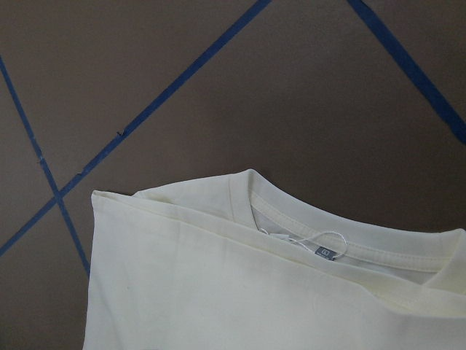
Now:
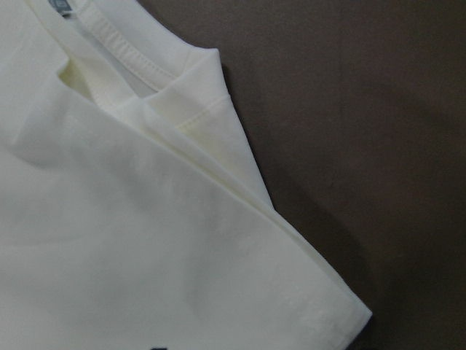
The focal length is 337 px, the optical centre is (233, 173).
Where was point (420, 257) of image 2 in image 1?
out of view
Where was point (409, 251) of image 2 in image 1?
out of view
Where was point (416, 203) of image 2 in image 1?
out of view
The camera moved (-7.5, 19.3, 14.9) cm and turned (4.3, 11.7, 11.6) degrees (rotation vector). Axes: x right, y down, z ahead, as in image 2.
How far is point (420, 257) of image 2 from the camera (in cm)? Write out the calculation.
Same point in image 1: out of view, so can't triangulate
Estimated depth ≈ 14.1 cm
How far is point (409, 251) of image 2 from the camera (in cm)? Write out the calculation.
Same point in image 1: out of view, so can't triangulate
Estimated depth ≈ 14.2 cm
